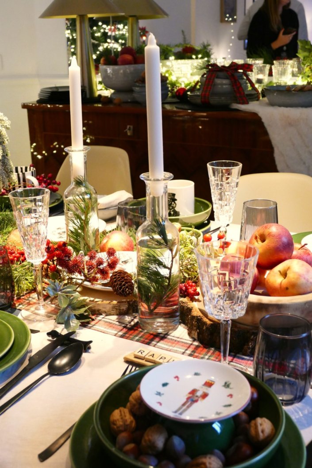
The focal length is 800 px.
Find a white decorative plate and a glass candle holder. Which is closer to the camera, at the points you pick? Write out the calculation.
White decorative plate: at (195, 390), depth ~ 106.9 cm
Glass candle holder: at (80, 205), depth ~ 154.4 cm
Compare the depths: 106.9 < 154.4
Closer to the camera: white decorative plate
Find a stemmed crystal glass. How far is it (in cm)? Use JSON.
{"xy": [33, 232], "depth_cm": 138.6}
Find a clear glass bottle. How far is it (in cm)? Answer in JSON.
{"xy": [158, 262], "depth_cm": 131.6}
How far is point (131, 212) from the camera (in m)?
1.673
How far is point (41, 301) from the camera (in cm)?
145.5
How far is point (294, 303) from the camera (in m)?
1.264
